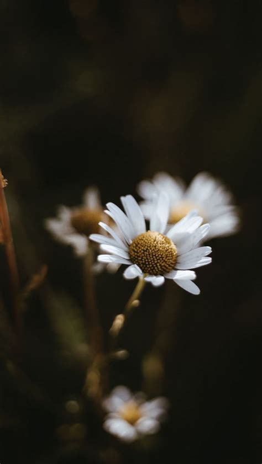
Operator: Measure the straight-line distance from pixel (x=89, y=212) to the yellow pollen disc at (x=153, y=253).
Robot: 5 cm.
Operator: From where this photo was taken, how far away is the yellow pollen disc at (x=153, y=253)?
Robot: 19 cm.
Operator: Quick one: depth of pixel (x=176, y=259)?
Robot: 20 cm.
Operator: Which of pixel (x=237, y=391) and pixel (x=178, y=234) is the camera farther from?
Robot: Pixel (x=237, y=391).
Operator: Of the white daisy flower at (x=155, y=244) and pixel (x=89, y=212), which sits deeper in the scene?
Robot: Pixel (x=89, y=212).
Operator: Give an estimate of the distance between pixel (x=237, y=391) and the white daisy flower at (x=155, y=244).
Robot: 11 cm.
